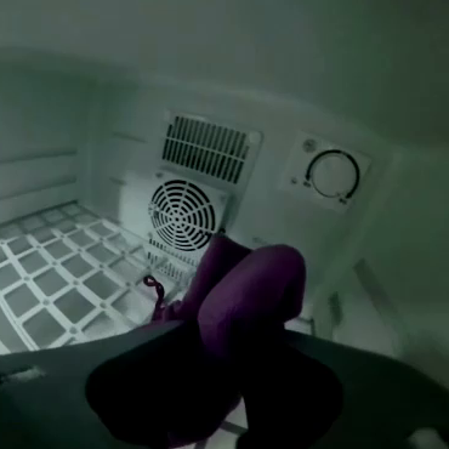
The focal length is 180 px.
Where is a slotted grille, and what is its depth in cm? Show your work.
Position in the image: (211, 149)
Edge pixels: (197, 171), (213, 124)
Size in pixels = sqrt((213 - 197)^2 + (171 - 124)^2) = 50 px
Physical size ≈ 4.5 cm
Depth = focal length * physical size / size in pixels = 180 * 4.5 / 50 = 16.2 cm
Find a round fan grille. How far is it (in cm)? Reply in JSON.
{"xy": [182, 211], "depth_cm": 18.3}
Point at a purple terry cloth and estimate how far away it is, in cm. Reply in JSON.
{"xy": [253, 305], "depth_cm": 8.4}
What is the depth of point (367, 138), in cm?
10.5
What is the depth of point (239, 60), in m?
0.112
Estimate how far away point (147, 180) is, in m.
0.190
